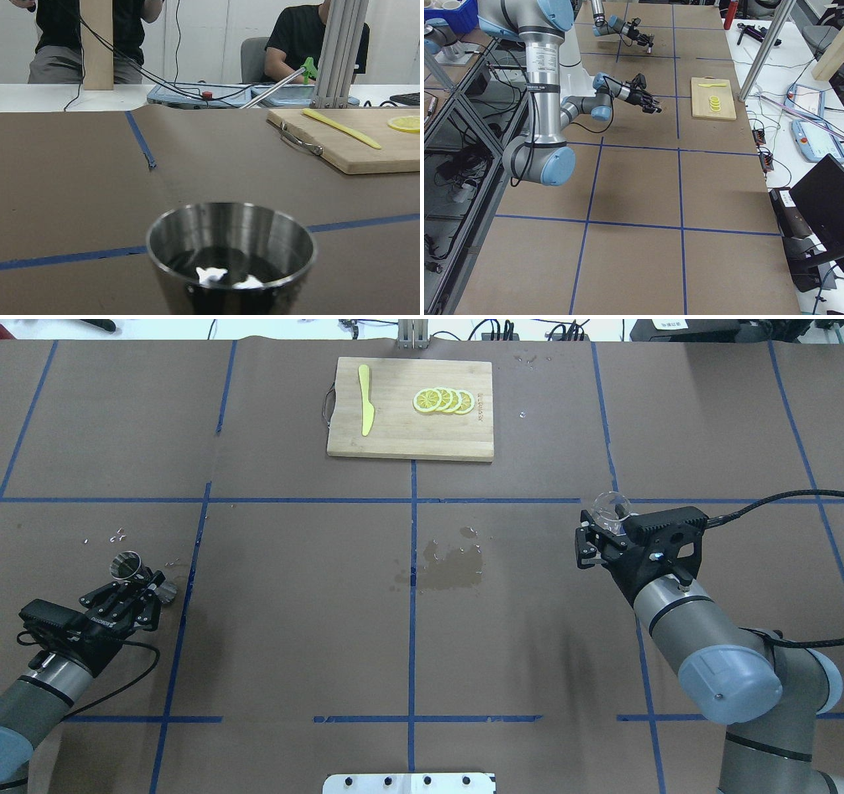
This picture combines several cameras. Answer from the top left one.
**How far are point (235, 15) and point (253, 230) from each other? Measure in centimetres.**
266.6 centimetres

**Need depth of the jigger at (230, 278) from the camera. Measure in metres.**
0.138 metres

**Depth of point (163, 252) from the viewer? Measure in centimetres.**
12.6 centimetres

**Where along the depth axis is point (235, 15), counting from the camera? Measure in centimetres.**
261.3 centimetres

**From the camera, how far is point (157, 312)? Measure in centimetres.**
25.4 centimetres

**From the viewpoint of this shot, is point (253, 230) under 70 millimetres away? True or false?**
False

